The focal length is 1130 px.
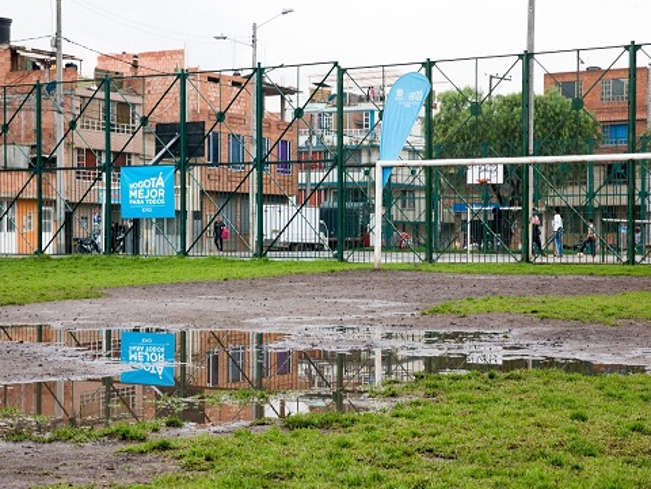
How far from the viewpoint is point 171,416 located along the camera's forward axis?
778 centimetres

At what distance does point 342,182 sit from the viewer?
32.1m

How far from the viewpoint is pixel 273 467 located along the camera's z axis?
6.02m

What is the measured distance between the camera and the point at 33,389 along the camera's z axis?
9054 mm

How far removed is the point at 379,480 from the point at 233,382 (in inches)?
153

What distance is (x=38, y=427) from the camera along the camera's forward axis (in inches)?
296

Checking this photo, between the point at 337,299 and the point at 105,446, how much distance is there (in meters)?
11.8

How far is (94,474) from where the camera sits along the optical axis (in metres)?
6.03

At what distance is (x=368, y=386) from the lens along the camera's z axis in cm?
916

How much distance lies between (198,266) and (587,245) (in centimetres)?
1295

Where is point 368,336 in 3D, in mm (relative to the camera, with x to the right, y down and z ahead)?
(481, 1032, 12815)

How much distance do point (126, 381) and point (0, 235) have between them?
150 ft

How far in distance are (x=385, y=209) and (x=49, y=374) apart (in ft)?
81.1

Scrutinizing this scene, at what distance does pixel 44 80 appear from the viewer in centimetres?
6180

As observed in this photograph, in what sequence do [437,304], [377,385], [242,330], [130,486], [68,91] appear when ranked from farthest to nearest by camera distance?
[68,91] → [437,304] → [242,330] → [377,385] → [130,486]

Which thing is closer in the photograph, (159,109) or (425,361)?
(425,361)

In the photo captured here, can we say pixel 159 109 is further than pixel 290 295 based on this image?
Yes

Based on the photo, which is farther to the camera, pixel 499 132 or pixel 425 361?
pixel 499 132

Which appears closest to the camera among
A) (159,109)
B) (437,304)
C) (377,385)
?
(377,385)

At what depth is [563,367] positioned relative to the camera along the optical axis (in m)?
10.1

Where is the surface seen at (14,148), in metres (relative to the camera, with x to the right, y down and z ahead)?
(-15.56, -4.78, 56.23)

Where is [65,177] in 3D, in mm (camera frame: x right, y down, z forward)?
(-12899, -3336, 55948)

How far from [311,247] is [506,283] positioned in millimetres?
18237
